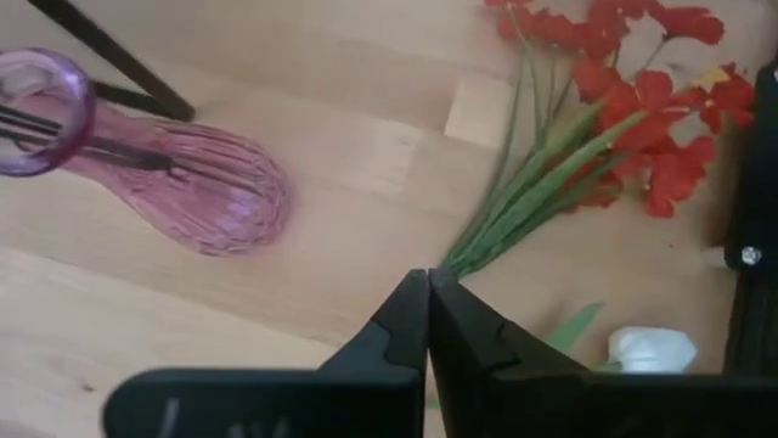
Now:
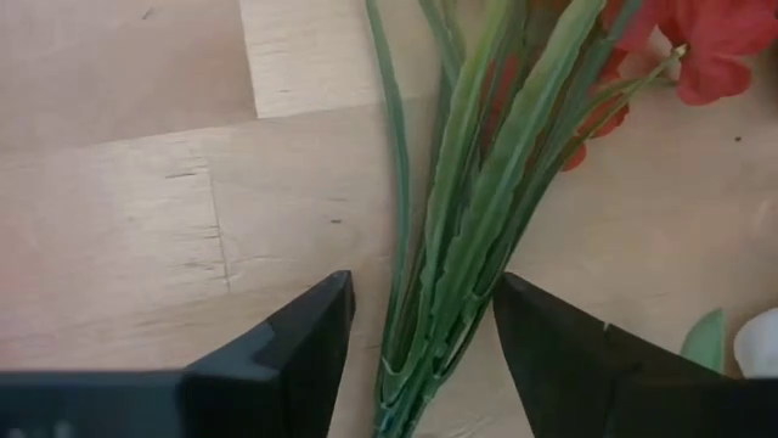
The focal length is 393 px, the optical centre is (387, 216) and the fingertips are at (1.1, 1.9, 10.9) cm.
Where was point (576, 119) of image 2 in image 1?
[577, 192]
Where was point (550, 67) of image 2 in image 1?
[570, 165]
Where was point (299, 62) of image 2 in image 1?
[473, 117]
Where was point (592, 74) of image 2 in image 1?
[594, 178]
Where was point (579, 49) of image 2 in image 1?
[585, 162]
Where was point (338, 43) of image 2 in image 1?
[494, 116]
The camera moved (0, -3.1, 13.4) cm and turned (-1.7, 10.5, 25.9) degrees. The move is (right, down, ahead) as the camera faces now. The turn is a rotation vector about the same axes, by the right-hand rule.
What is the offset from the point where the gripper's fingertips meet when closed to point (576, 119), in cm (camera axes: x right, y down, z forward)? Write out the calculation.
Same point in image 1: (577, 192)
Lens distortion: small
Without the rotation = (577, 192) rotated by (1.7, -10.5, -25.9) degrees = (468, 122)
Parallax in x = 468 - 576 = -108 px
Pixels from centre = 468 - 387 = 81 px
Depth = (focal length * move right - pixels from centre * move ahead) / parallax = (393 * 0 - 81 * 13.4) / (-108) = (0 - 1085.4) / (-108) = -1085.4 / (-108) = 10.1 cm
Right of the camera = (x - centre x) * depth / focal length = (576 - 387) * 10.1 / 393 = 4.9 cm
Down from the camera = (y - centre y) * depth / focal length = (119 - 216) * 10.1 / 393 = -2.5 cm
Offset = (right, down, depth) - fingertips = (4.9, -2.5, 10.1) - (1.1, 1.9, 10.9) = (3.8, -4.4, -0.8) cm
Between the fingers? no
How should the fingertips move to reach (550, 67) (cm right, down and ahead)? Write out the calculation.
Same point in image 1: (570, 165)
Lens distortion: small
Without the rotation = (570, 165) rotated by (1.7, -10.5, -25.9) degrees = (451, 101)
Parallax in x = 451 - 550 = -99 px
Pixels from centre = 451 - 387 = 64 px
Depth = (focal length * move right - pixels from centre * move ahead) / parallax = (393 * 0 - 64 * 13.4) / (-99) = (0 - 857.6) / (-99) = -857.6 / (-99) = 8.7 cm
Right of the camera = (x - centre x) * depth / focal length = (550 - 387) * 8.7 / 393 = 3.6 cm
Down from the camera = (y - centre y) * depth / focal length = (67 - 216) * 8.7 / 393 = -3.3 cm
Offset = (right, down, depth) - fingertips = (3.6, -3.3, 8.7) - (1.1, 1.9, 10.9) = (2.5, -5.2, -2.2) cm
Between the fingers? no
